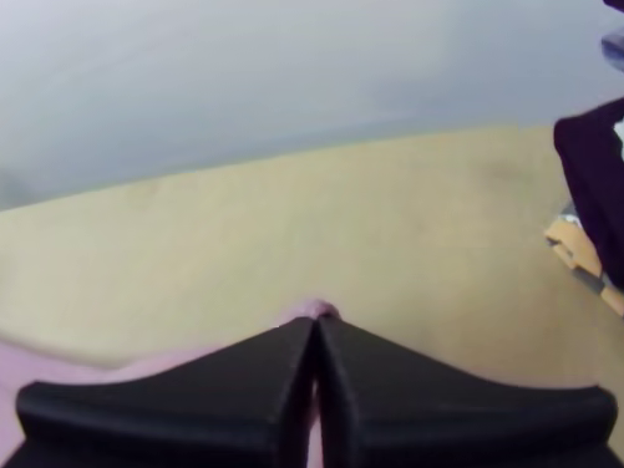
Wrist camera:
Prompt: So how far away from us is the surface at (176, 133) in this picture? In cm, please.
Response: 44.6 cm, roughly.

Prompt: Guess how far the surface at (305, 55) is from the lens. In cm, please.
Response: About 34.2 cm.

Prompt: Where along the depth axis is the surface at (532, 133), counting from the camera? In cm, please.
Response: 24.6 cm or so.

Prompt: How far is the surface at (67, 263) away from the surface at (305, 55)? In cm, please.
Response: Approximately 29.5 cm.

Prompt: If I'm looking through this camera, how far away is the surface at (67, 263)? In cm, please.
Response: Roughly 36.7 cm.

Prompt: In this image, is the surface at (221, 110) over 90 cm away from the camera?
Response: No

